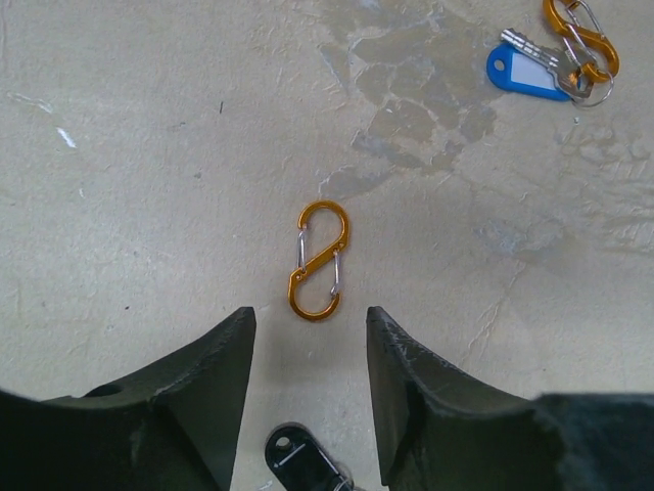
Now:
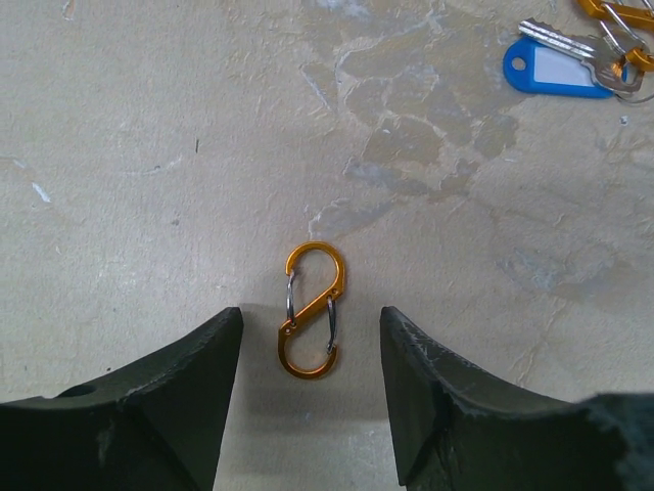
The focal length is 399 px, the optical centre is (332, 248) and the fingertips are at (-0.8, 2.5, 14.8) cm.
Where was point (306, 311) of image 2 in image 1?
[314, 262]
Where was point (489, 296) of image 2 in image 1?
[466, 256]
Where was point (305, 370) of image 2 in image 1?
[310, 313]
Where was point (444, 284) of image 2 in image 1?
[430, 245]
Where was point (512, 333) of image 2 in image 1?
[482, 289]
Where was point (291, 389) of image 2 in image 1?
[297, 329]
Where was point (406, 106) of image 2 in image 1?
[406, 91]
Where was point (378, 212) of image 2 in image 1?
[379, 179]
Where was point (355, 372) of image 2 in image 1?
[352, 317]
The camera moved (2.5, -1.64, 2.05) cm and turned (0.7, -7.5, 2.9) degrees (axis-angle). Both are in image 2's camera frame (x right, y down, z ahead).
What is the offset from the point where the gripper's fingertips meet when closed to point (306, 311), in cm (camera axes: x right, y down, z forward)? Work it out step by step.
In image 1: (314, 262)
Lens distortion: small
Without the rotation = (314, 262) rotated by (-0.7, 7.5, -2.9) degrees = (367, 267)
Parallax in x = 367 − 306 = 61 px
Pixels from centre = 367 − 332 = 35 px
Depth = (focal length × move right − pixels from centre × move ahead) ÷ parallax = (399 × 2.5 − 35 × 2.05) ÷ 61 = (997.5 − 71.75) ÷ 61 = 925.75 ÷ 61 = 15.2 cm
Right of the camera = (x − centre x) × depth ÷ focal length = (306 − 332) × 15.2 ÷ 399 = -1.0 cm
Down from the camera = (y − centre y) × depth ÷ focal length = (311 − 248) × 15.2 ÷ 399 = 2.4 cm
From the fingertips = (right, down, depth) − fingertips = (-1.0, 2.4, 15.2) − (-0.8, 2.5, 14.8) = (-0.2, -0.1, 0.4) cm
Would the fingertips close on that exact spot? yes
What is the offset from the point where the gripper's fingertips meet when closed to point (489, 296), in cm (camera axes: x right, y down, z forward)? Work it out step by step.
In image 1: (466, 256)
Lens distortion: small
Without the rotation = (466, 256) rotated by (-0.7, 7.5, -2.9) degrees = (528, 253)
Parallax in y = 253 − 296 = -43 px
Pixels from centre = 253 − 248 = 5 px
Depth = (focal length × move down − pixels from centre × move ahead) ÷ parallax = (399 × (-1.64) − 5 × 2.05) ÷ (-43) = (-654.36 − 10.25) ÷ (-43) = -664.61 ÷ (-43) = 15.5 cm
Right of the camera = (x − centre x) × depth ÷ focal length = (489 − 332) × 15.5 ÷ 399 = 6.1 cm
Down from the camera = (y − centre y) × depth ÷ focal length = (296 − 248) × 15.5 ÷ 399 = 1.9 cm
From the fingertips = (right, down, depth) − fingertips = (6.1, 1.9, 15.5) − (-0.8, 2.5, 14.8) = (6.9, -0.6, 0.7) cm
Would the fingertips close on that exact spot? no
